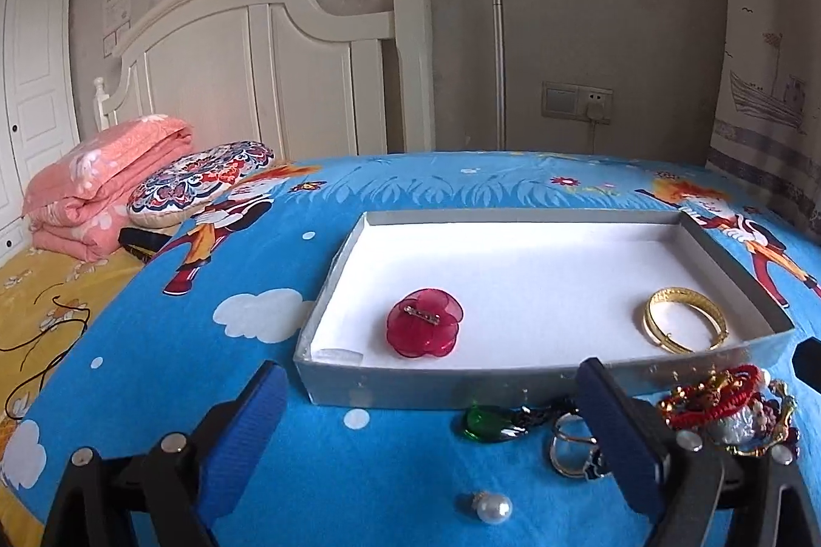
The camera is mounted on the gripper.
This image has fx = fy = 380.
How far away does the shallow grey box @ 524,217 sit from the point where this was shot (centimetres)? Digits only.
30.6
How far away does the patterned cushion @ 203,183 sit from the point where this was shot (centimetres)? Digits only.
62.8
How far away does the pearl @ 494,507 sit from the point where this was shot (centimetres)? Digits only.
12.0
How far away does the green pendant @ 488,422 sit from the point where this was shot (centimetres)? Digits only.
16.1
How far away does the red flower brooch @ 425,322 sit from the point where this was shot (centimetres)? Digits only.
19.9
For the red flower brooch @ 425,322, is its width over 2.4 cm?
yes
